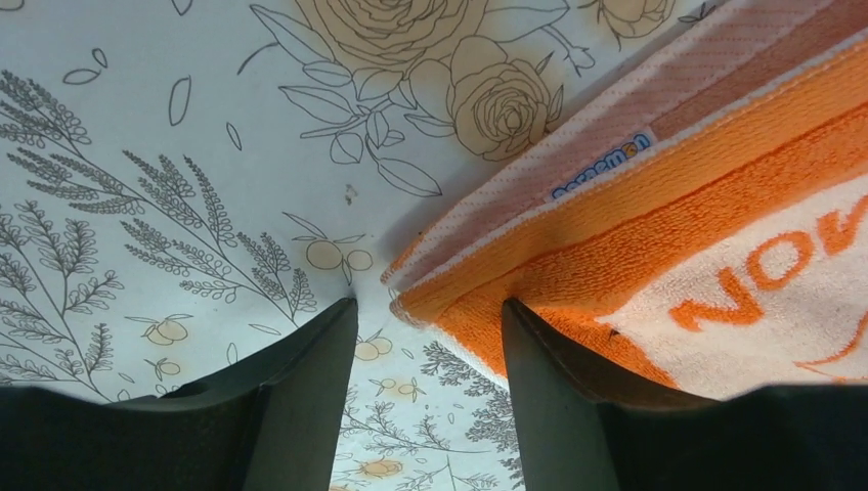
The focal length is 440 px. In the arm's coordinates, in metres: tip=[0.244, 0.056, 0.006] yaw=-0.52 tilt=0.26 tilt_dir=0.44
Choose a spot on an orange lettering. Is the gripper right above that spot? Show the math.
Orange lettering: at (796, 237)
Where the gripper would land: (428, 307)
Error right in the picture ≈ 0.121 m
Error up in the picture ≈ 0.023 m
Picture right, in the arm's axes = (cos(yaw), sin(yaw)) = (cos(-0.52), sin(-0.52)) = (0.868, -0.497)
Picture up, in the arm's axes = (-sin(yaw), cos(yaw)) = (0.497, 0.868)
Move = error right * picture right + error up * picture up = 0.121 * (0.868, -0.497) + 0.023 * (0.497, 0.868) = (0.116, -0.040) m
Target = tip + move = (0.244, 0.056) + (0.116, -0.040) = (0.360, 0.016) m
Distance to move = sqrt(0.116^2 + (-0.040)^2) = 0.123 m
Lined up (within 0.02 m)? 0.123 >= 0.02, so no
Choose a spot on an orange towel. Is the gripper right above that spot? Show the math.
Orange towel: at (688, 265)
Where the gripper would land: (428, 307)
Error right in the picture ≈ 0.084 m
Error up in the picture ≈ 0.016 m
Picture right, in the arm's axes = (cos(yaw), sin(yaw)) = (cos(-0.52), sin(-0.52)) = (0.868, -0.497)
Picture up, in the arm's axes = (-sin(yaw), cos(yaw)) = (0.497, 0.868)
Move = error right * picture right + error up * picture up = 0.084 * (0.868, -0.497) + 0.016 * (0.497, 0.868) = (0.081, -0.028) m
Target = tip + move = (0.244, 0.056) + (0.081, -0.028) = (0.325, 0.028) m
Distance to move = sqrt(0.081^2 + (-0.028)^2) = 0.086 m
Lined up (within 0.02 m)? 0.086 >= 0.02, so no
